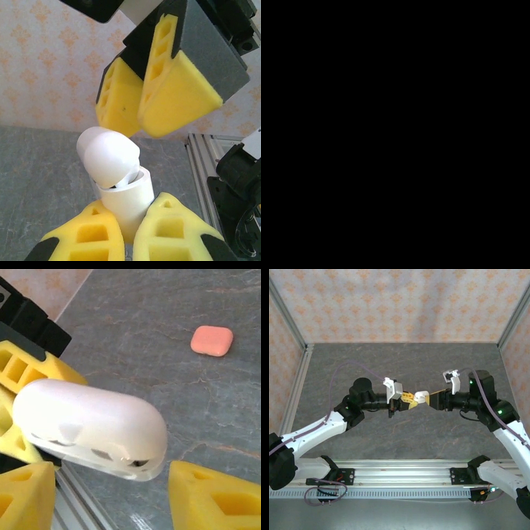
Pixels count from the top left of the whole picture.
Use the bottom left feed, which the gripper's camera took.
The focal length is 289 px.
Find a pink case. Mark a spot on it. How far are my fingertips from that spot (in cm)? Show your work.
Where the fingertips would meet: at (112, 474), depth ≈ 9.3 cm
Pink case: at (212, 340), depth ≈ 42.3 cm
Ahead = object depth − fingertip depth = 42.3 − 9.3 = 33.0 cm
Right of the fingertips ≈ 15.0 cm
Down from the fingertips ≈ -7.2 cm
Total distance = √(ahead² + right² + down²) = √(33.0² + 15.0² + (-7.2)²) = 37.0 cm
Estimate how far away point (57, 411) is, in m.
0.108
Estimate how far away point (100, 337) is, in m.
0.614
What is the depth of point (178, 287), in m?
0.541
